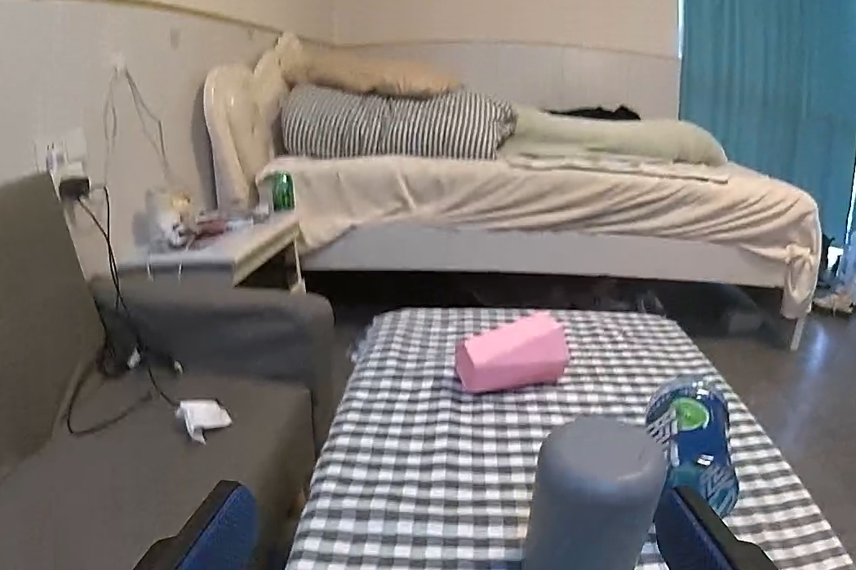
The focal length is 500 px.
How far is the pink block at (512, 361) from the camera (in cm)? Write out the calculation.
Physical size ≈ 5.9 cm
Opposite edges: (505, 324), (517, 386)
Size in pixels = √((517 − 505)² + (386 − 324)²) = 63 px
Depth = focal length × physical size / size in pixels = 500 × 5.9 / 63 = 46.8 cm
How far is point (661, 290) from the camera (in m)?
1.906
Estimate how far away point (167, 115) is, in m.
1.202
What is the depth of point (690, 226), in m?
1.456
